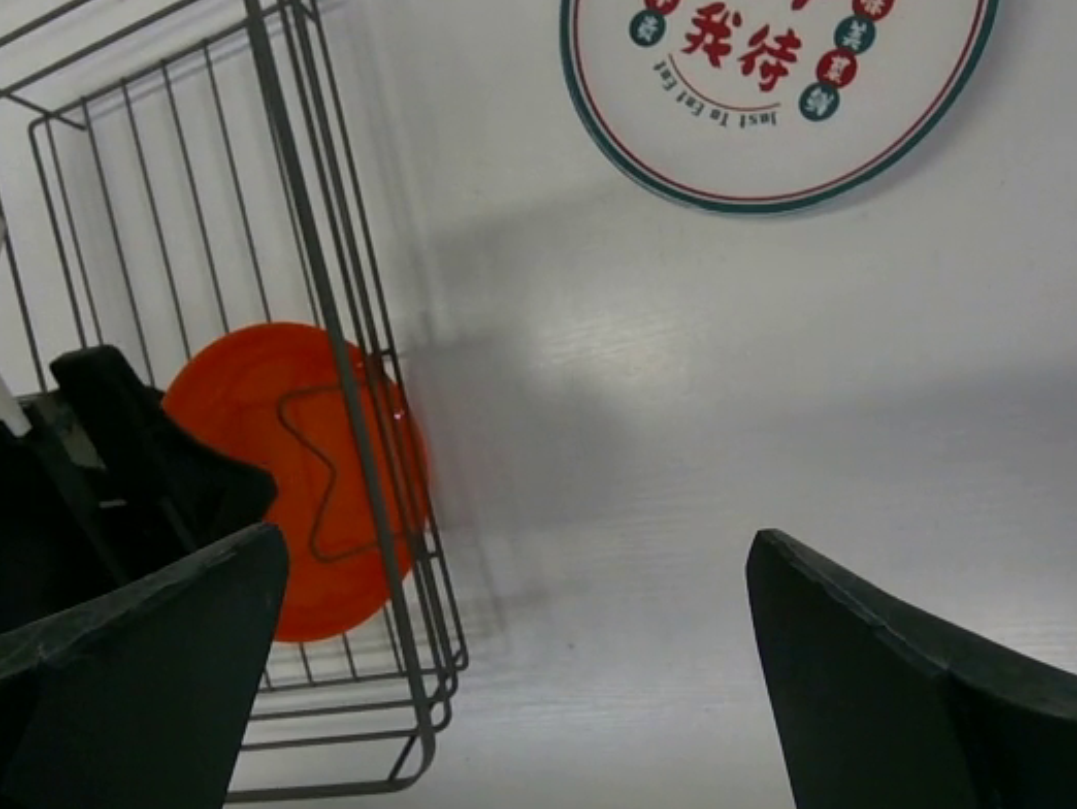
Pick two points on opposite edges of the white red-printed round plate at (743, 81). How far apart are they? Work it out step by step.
Physical size ≈ 17.1 cm
Opposite edges: (568, 83), (964, 83)
Apparent size = 964 - 568 = 396 px
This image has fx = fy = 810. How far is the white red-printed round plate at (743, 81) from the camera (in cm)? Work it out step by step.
Depth = focal length * physical size / apparent size = 810 * 17.1 / 396 = 35.0 cm
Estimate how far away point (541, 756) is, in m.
0.444
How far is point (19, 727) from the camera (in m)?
0.076
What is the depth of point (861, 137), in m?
0.350
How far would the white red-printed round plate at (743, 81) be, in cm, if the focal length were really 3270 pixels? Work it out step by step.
Depth = focal length * physical size / apparent size = 3270 * 17.1 / 396 = 141.2 cm
